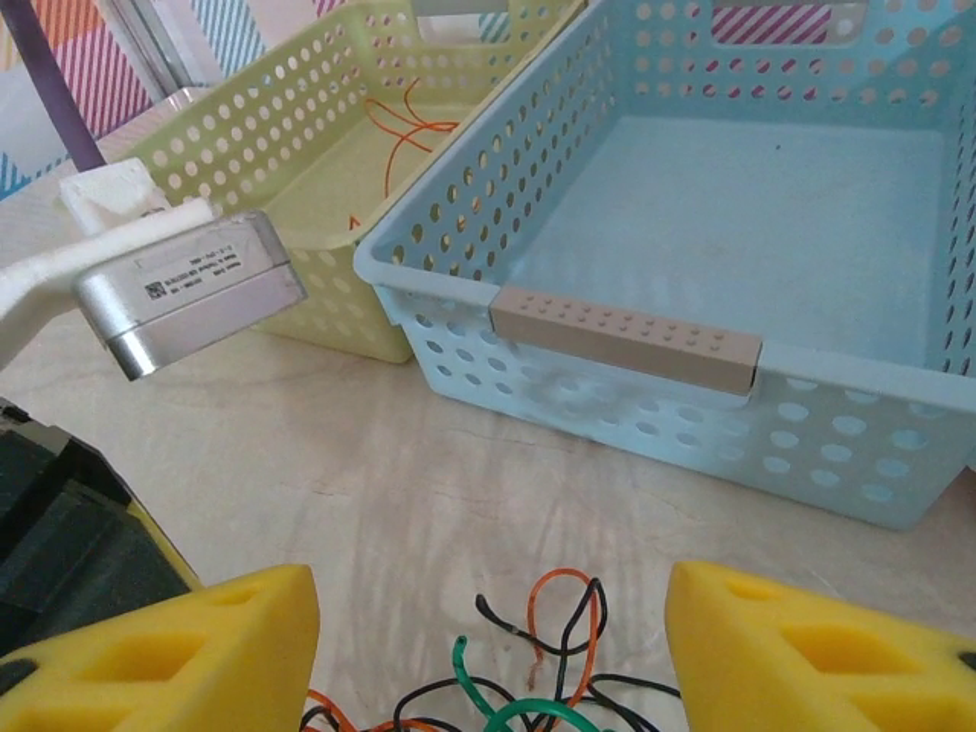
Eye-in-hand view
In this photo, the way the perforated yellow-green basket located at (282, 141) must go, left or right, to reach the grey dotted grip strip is right.
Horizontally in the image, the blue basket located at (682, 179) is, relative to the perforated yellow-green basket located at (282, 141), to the right.
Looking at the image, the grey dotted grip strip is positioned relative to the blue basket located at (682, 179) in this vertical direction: down.
